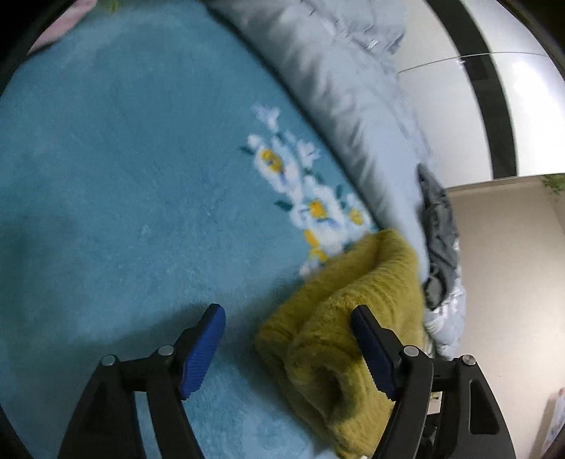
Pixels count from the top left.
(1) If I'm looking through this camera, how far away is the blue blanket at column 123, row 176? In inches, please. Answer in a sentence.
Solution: It's 3.6 in away.
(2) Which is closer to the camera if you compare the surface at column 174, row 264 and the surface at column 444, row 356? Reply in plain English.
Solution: The surface at column 174, row 264, by the look of it.
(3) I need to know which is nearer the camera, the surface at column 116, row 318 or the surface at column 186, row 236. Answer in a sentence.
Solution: The surface at column 116, row 318 is the nearer one.
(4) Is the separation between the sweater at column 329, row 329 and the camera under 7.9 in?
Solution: yes
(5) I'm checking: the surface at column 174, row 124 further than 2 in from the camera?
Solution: yes
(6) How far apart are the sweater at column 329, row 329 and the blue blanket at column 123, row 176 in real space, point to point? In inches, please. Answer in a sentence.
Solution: It comes to 5.6 in.
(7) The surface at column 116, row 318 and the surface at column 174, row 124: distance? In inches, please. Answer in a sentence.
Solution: They're about 4.9 in apart.
